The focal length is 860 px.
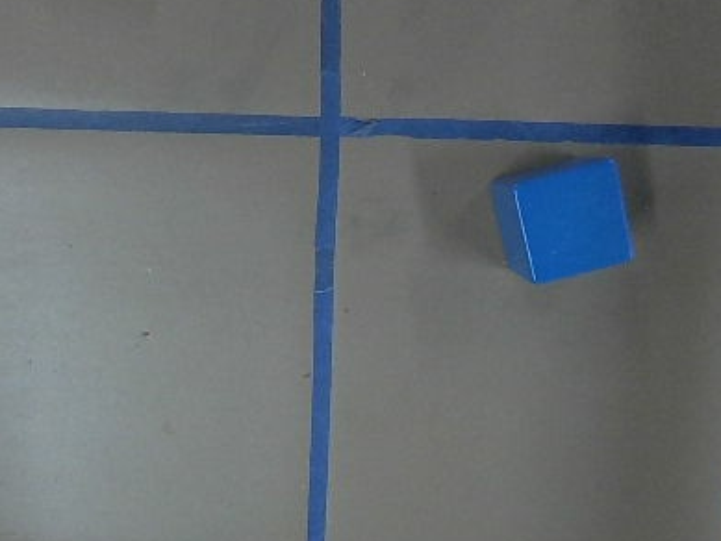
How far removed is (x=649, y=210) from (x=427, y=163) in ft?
0.390

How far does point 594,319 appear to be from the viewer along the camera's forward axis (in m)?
0.462

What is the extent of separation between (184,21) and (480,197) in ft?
0.567

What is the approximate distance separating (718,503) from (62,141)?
402 millimetres

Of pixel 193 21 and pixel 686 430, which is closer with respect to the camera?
pixel 193 21

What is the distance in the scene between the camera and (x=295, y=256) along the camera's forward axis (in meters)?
0.447

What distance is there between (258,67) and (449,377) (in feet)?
0.618

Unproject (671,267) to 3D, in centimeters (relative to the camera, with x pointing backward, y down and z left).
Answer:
(-46.1, -0.1, -16.4)

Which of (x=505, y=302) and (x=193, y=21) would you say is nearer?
(x=193, y=21)

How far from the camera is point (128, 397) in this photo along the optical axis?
0.452 metres

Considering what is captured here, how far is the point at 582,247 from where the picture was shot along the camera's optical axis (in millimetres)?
406

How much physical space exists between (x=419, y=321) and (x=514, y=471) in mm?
100

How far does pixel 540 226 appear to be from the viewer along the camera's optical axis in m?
0.403

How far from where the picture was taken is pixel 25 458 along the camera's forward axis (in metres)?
0.452

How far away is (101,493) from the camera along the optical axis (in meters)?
0.458

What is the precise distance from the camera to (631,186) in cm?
45.4

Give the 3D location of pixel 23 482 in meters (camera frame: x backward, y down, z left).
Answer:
(-0.454, 0.114, 0.182)

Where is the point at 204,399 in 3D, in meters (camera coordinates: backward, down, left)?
(-0.455, 0.069, 0.083)

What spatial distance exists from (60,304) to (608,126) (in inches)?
11.68

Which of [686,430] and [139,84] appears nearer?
[139,84]

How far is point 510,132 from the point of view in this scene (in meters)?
0.446
